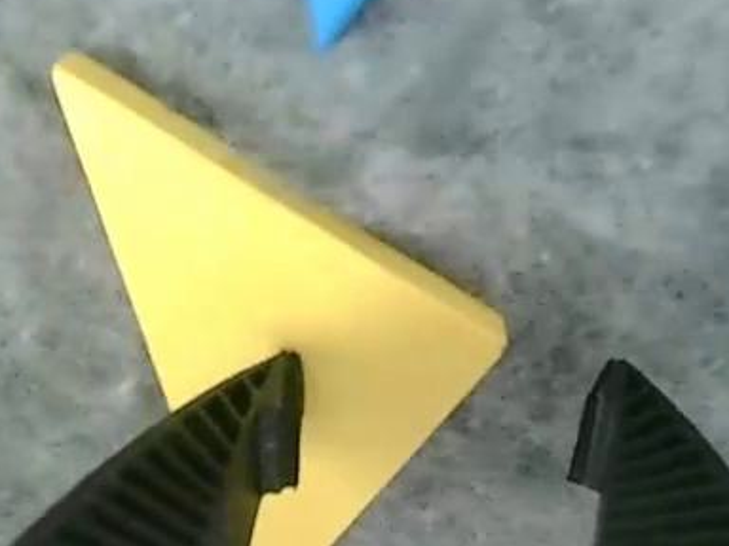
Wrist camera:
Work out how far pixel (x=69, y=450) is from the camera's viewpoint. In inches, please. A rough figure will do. 5
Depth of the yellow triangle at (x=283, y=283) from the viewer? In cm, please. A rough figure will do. 11
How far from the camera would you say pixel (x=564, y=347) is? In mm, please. 121
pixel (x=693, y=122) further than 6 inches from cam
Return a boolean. false
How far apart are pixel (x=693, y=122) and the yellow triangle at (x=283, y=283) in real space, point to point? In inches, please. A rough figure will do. 2
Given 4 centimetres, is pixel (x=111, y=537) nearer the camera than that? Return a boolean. false
